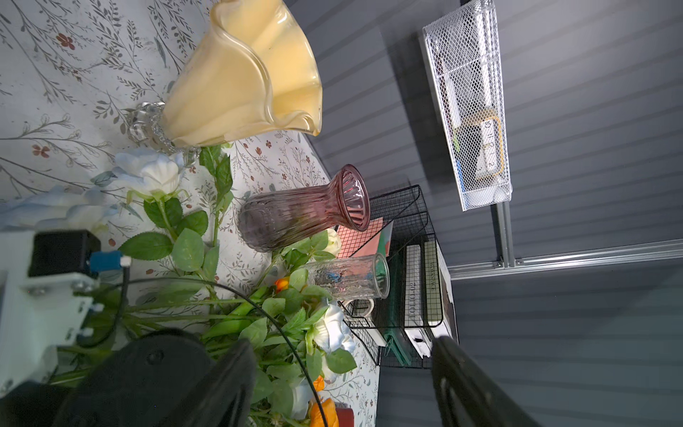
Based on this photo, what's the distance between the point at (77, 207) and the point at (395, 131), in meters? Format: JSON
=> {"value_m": 0.614}
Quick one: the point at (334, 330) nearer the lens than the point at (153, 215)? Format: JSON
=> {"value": false}
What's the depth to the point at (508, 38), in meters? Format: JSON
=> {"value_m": 0.478}
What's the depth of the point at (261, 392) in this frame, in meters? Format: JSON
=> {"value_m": 0.333}
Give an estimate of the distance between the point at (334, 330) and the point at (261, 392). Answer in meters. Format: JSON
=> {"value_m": 0.128}
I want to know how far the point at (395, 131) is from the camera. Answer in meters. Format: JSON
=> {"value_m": 0.648}
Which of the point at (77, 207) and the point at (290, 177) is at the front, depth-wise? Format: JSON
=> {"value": "point at (77, 207)"}
